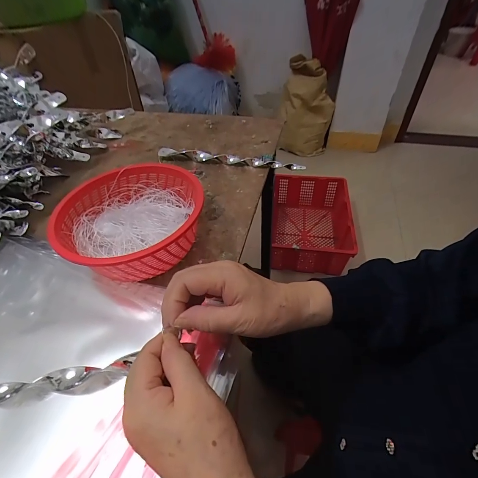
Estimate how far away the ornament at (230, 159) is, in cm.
52.5
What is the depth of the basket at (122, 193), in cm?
36.1
